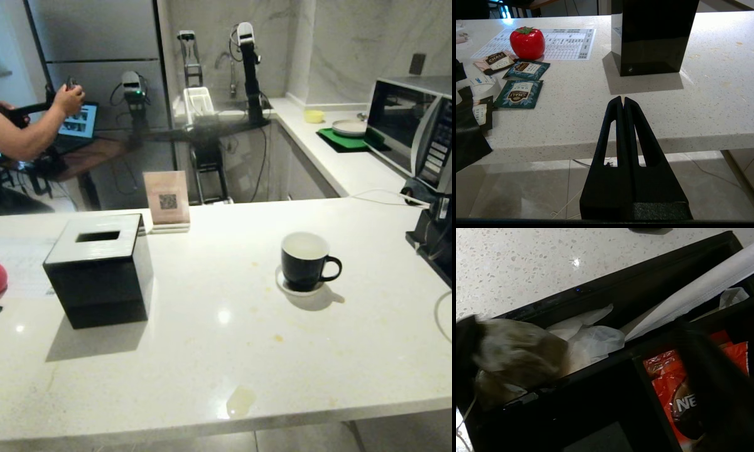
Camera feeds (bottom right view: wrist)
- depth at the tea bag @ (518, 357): 110 millimetres
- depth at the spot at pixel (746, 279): 167 millimetres
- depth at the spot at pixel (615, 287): 144 millimetres
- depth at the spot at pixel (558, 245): 248 millimetres
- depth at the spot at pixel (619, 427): 194 millimetres
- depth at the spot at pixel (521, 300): 218 millimetres
